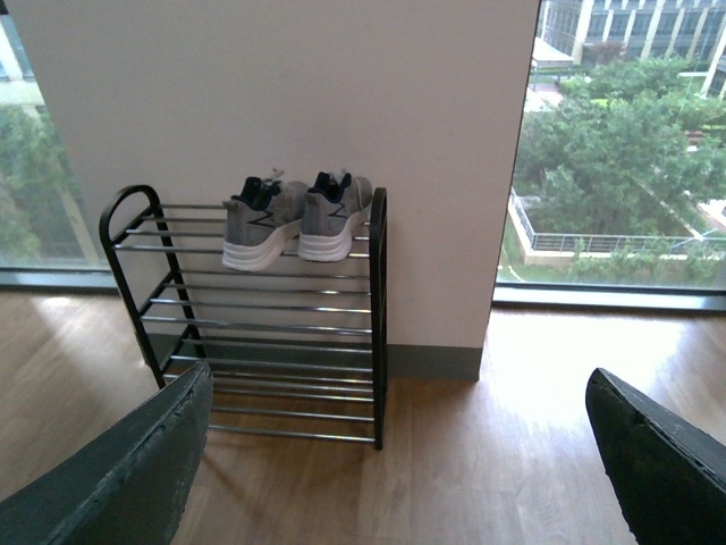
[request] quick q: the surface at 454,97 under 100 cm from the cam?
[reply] Yes.
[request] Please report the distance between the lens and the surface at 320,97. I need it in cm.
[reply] 68.3
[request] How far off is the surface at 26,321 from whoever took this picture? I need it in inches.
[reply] 53.1
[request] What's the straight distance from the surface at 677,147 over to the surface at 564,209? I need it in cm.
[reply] 29.7
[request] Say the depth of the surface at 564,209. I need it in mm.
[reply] 1255
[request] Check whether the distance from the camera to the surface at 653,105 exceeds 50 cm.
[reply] Yes.
